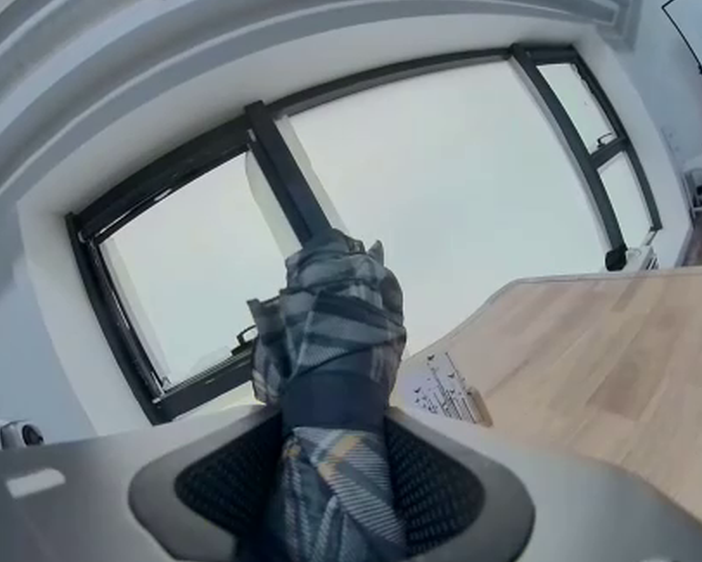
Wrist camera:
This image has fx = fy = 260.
Q1. Estimate the camera's range to the surface at <559, 293>. (Unit: inches) Return JSON.
A1. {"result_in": 22}

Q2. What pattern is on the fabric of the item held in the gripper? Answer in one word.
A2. Plaid

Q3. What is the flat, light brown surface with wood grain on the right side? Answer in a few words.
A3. A wooden table top

Q4. Depth estimate for the surface at <410, 199>, please. (Unit: inches) Return JSON.
A4. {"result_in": 43}

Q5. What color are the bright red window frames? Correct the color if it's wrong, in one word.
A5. Black

Q6. Less than 2 inches between the lens and the surface at <386, 431>? Return JSON.
A6. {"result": false}

Q7. Out of the surface at <286, 327> and the surface at <215, 180>, which is closer in? Return JSON.
A7. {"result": "surface at <286, 327>"}

